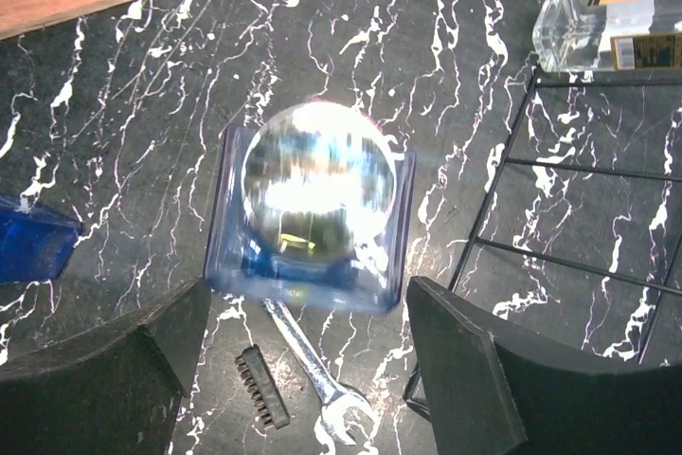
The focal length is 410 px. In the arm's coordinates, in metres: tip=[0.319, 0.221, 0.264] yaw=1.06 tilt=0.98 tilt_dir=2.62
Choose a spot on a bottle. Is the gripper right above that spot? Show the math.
Bottle: at (595, 35)
Where the gripper would land: (299, 278)
Error right in the picture ≈ 0.265 m
Error up in the picture ≈ 0.212 m
Picture right, in the arm's axes = (cos(yaw), sin(yaw)) = (cos(1.06), sin(1.06)) = (0.489, 0.872)
Picture up, in the arm's axes = (-sin(yaw), cos(yaw)) = (-0.872, 0.489)
Move = error right · picture right + error up · picture up = 0.265 · (0.489, 0.872) + 0.212 · (-0.872, 0.489) = (-0.055, 0.335) m
Goal = tip + move = (0.319, 0.221) + (-0.055, 0.335) = (0.264, 0.556) m
Length of the move = √((-0.055)² + 0.335²) = 0.339 m
Lined up (within 0.02 m)? 0.339 ≥ 0.02, so no
